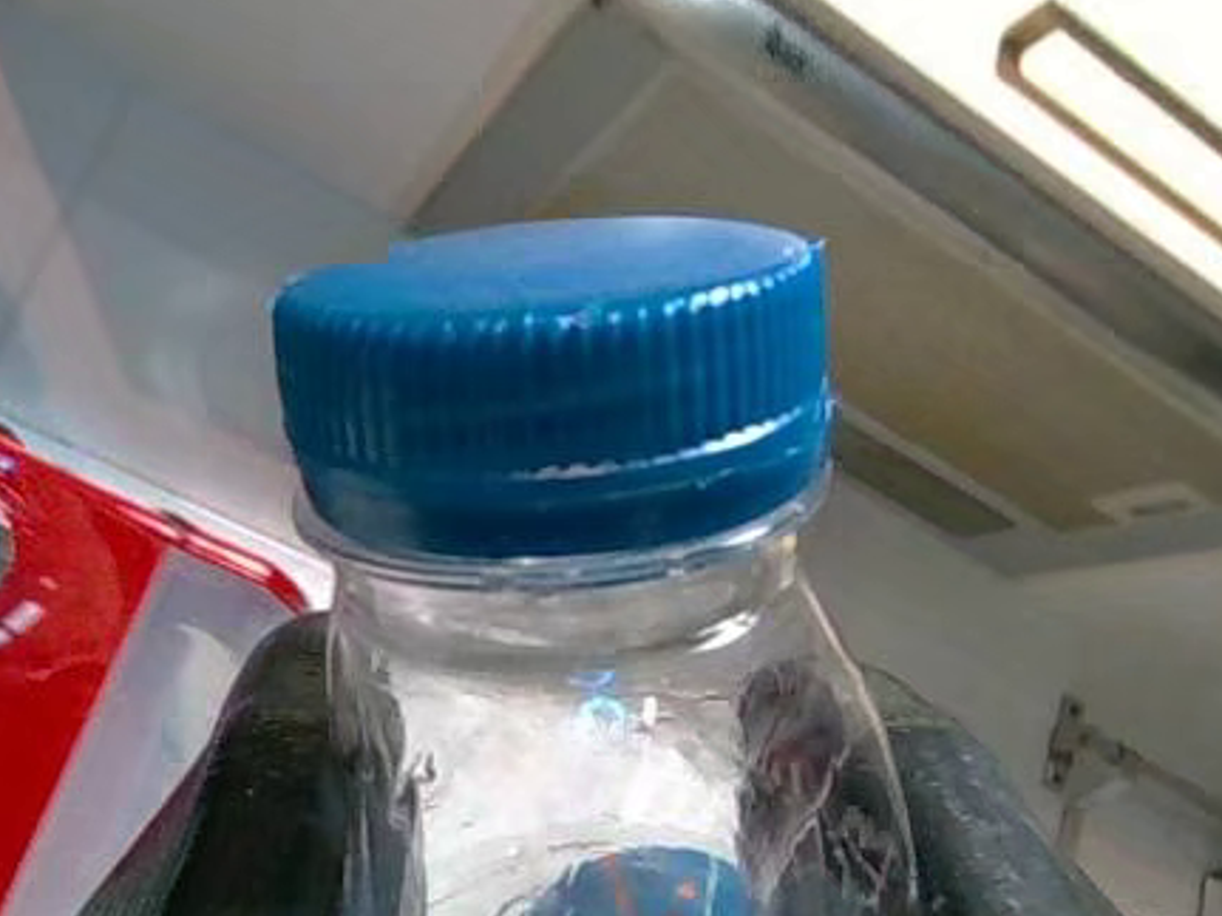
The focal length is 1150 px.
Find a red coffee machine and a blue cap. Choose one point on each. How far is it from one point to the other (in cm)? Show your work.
Red coffee machine: pixel (15, 639), depth ~ 44.4 cm
Blue cap: pixel (540, 389), depth ~ 5.8 cm
Gap in the image plane ~ 18.6 cm
Depth gap = 44.4 - 5.8 = 38.6 cm
Distance = sqrt(gap in the image plane**2 + depth gap**2) = sqrt(18.6**2 + 38.6**2) = 42.8 cm
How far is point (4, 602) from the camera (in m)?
0.443
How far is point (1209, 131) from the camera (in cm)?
55.7
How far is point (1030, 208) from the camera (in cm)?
55.5
